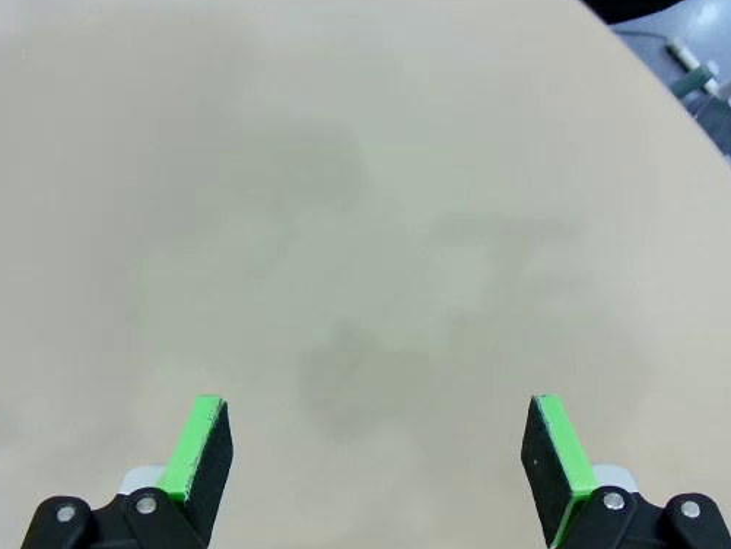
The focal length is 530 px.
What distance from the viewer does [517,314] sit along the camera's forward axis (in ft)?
0.961

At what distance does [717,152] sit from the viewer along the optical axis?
346 millimetres

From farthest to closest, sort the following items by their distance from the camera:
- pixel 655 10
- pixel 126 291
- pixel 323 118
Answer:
pixel 655 10 > pixel 323 118 > pixel 126 291

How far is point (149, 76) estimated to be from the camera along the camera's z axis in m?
0.267

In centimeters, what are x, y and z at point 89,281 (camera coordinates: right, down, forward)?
(-14.4, 0.4, 25.0)

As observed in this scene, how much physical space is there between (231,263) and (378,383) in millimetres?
99

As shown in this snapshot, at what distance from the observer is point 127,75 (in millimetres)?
265

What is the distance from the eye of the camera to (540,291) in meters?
0.297

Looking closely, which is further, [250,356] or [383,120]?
[383,120]

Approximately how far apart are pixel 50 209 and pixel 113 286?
0.189 feet

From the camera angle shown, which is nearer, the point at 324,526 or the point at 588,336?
the point at 324,526

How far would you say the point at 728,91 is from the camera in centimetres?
142.4

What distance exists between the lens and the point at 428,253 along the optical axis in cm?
28.7

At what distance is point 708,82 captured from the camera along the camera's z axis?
4.779ft

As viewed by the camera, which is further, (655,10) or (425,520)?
(655,10)

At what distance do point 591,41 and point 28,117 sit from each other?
0.374 m

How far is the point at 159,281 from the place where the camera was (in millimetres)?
257

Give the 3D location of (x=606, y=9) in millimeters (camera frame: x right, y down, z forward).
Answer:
(455, -497, 836)

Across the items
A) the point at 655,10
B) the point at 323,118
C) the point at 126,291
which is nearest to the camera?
the point at 126,291

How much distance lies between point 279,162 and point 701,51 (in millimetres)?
1937

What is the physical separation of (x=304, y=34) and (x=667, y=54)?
1.717m

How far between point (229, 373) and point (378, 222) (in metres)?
0.111

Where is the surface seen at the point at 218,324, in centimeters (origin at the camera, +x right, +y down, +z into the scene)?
(-7.5, 2.6, 26.1)
